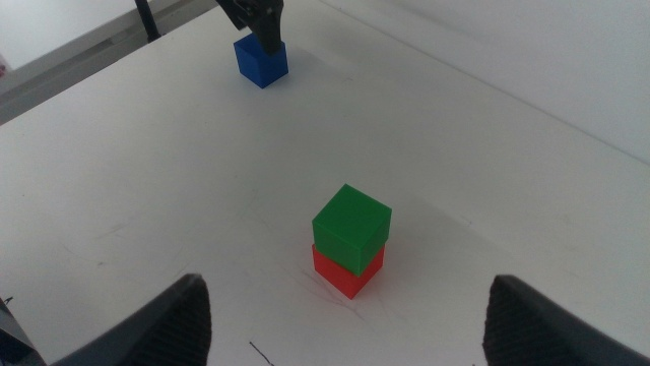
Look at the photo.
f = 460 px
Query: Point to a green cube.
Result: x=350, y=226
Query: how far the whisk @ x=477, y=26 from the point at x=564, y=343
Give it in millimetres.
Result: Not in frame.
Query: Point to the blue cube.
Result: x=261, y=59
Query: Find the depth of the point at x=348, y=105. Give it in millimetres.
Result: About 618 millimeters.
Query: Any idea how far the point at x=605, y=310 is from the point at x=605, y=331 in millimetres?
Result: About 23 millimeters.
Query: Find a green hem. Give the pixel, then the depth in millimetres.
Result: Not in view.
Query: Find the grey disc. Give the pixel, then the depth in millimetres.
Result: Not found.
